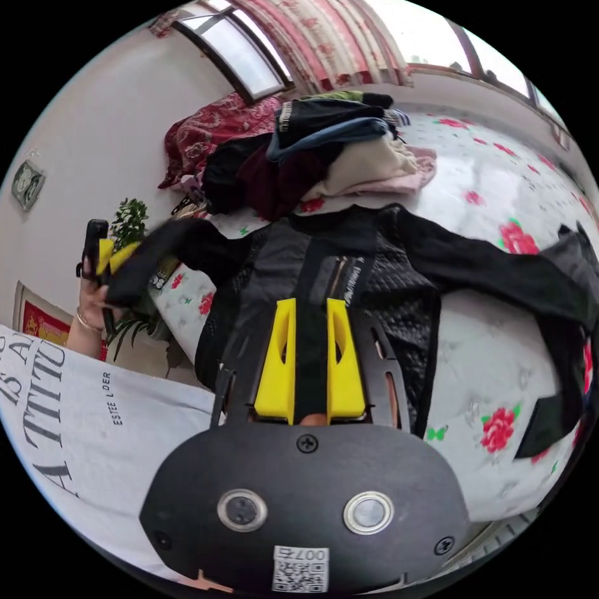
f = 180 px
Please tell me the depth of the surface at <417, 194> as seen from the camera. roughly 46.5 cm
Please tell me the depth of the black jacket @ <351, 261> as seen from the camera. roughly 42.6 cm
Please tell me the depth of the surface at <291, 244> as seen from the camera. roughly 55.1 cm
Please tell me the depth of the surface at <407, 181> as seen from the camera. roughly 44.3 cm
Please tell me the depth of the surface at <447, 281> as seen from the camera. roughly 29.8 cm
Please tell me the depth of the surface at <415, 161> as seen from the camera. roughly 46.2 cm
